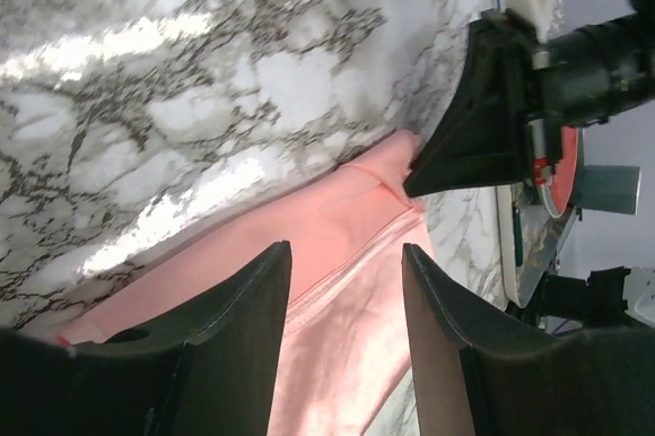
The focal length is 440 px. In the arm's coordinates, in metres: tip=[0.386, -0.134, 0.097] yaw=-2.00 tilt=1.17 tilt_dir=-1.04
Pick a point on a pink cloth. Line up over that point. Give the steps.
Pink cloth: at (347, 225)
Where the gripper would land: (209, 238)
Gap right in the image ~ 0.095 m
Gap up in the image ~ -0.001 m
Image right, in the arm's axes = (cos(yaw), sin(yaw)) = (cos(-2.00), sin(-2.00)) = (-0.416, -0.909)
Image up, in the arm's axes = (-sin(yaw), cos(yaw)) = (0.909, -0.416)
Move = gap right * image right + gap up * image up = 0.095 * (-0.416, -0.909) + (-0.001) * (0.909, -0.416) = (-0.040, -0.086) m
Goal = tip + move = (0.386, -0.134) + (-0.040, -0.086) = (0.346, -0.220) m
Distance to move = sqrt((-0.040)**2 + (-0.086)**2) = 0.095 m
Lined up to begin with (within 0.02 m)? 0.095 >= 0.02, so no
